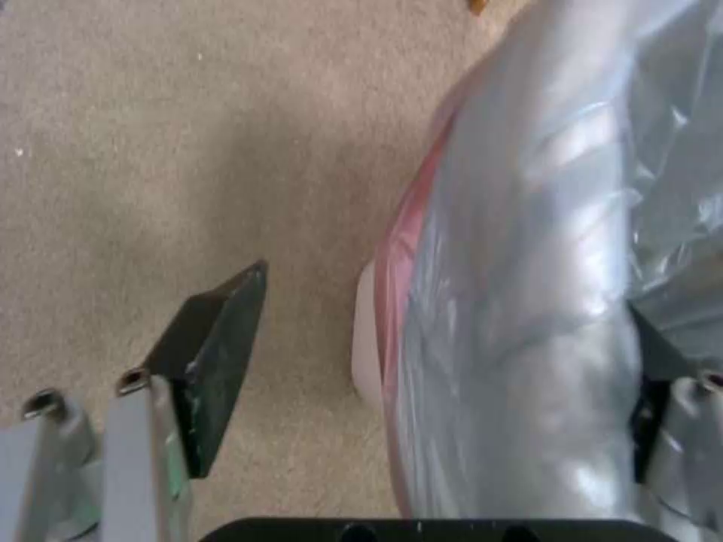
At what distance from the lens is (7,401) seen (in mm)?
237

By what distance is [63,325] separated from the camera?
0.254 meters

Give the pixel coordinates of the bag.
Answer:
[527,301]

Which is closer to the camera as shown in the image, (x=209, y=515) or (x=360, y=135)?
(x=209, y=515)

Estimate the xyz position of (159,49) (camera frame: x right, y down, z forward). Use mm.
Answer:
(-175, -142, 314)

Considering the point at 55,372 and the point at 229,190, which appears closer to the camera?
the point at 55,372

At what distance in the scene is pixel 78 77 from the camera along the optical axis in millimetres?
289

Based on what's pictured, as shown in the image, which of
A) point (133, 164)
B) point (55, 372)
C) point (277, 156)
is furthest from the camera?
point (277, 156)

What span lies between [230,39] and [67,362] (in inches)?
9.39

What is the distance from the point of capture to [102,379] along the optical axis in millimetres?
256

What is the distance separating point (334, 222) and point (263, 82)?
0.388 feet

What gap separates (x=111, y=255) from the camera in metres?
0.272

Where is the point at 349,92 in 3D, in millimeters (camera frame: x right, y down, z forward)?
(-13, -134, 369)

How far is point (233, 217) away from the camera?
1.008 feet

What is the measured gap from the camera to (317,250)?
12.80 inches

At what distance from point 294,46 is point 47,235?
23.6 cm

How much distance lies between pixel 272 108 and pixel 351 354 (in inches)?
7.18

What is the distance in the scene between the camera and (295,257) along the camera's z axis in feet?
1.042
